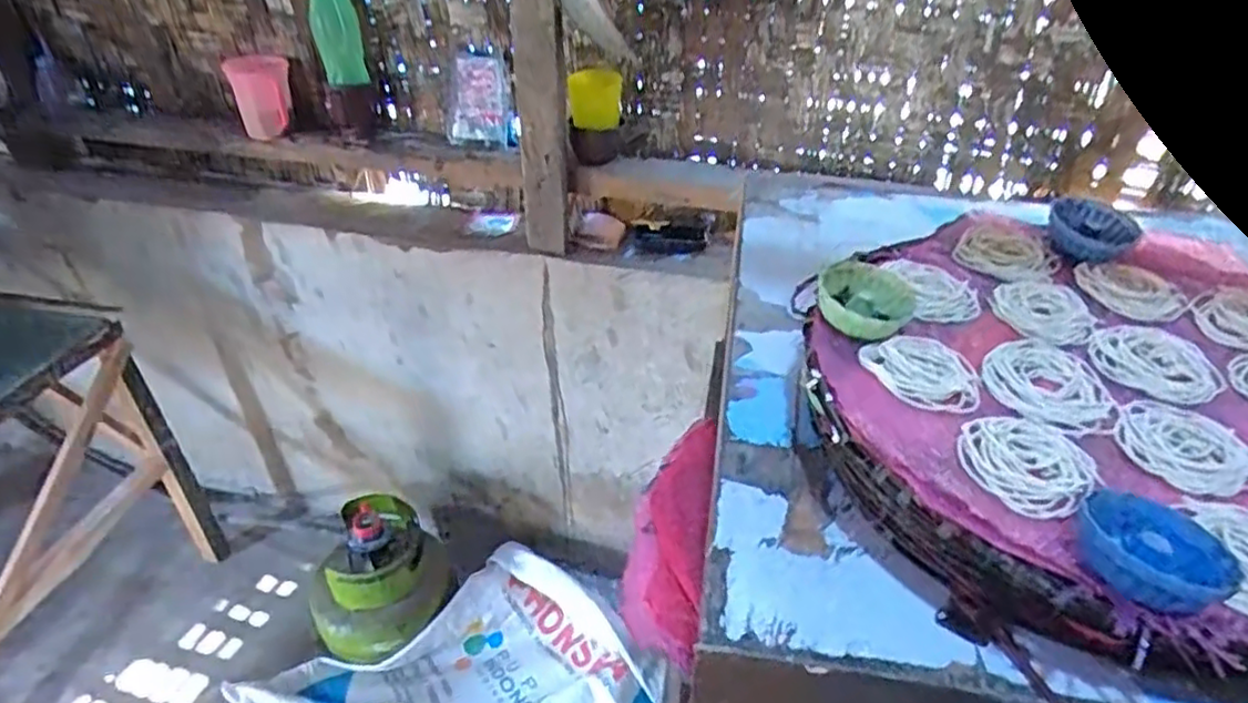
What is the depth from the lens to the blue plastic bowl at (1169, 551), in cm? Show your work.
Edge pixels: (1077, 512), (1239, 588)
Actual span across the line of sight ~ 7.9 cm
Span in the image = sqrt((1239 - 1077)**2 + (588 - 512)**2) = 179 px
Focal length ~ 720 px
Depth = focal length * actual span / span in the image = 720 * 7.9 / 179 = 31.8 cm
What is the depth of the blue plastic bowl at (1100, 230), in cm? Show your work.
Edge pixels: (1048, 230), (1142, 230)
Actual span across the line of sight ~ 7.0 cm
Span in the image = 1142 - 1048 = 94 px
Depth = focal length * actual span / span in the image = 720 * 7.0 / 94 = 53.6 cm
